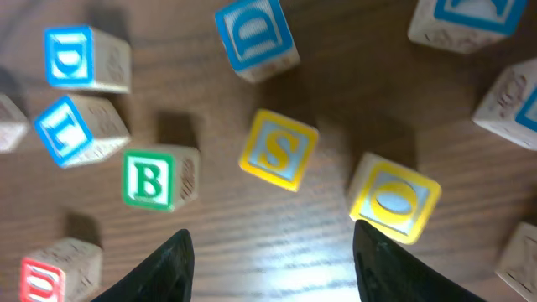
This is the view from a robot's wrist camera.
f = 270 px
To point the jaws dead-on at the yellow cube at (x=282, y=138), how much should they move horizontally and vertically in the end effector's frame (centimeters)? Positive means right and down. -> [0.7, -2.4]
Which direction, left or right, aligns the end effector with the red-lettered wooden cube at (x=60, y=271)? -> left
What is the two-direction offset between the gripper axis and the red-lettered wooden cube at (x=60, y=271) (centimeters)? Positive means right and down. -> [-12.1, 6.1]
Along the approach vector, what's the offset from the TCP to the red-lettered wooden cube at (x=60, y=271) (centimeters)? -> 4.2
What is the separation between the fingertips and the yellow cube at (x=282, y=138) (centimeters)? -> 5.1
